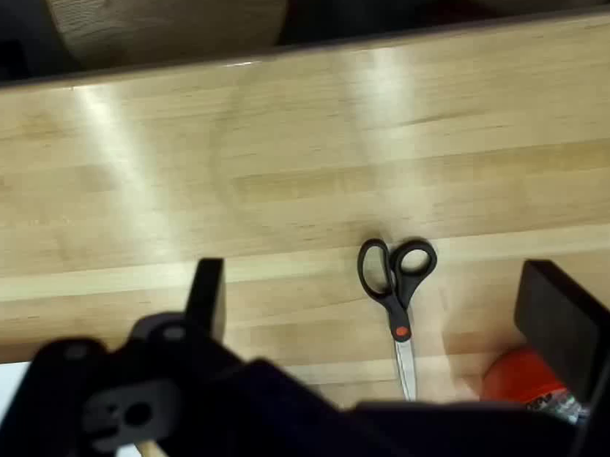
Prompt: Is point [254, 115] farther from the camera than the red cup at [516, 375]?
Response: No.

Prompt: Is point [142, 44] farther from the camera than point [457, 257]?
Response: Yes.

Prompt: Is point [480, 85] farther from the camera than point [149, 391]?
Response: Yes.

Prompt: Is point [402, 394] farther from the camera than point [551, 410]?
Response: Yes.

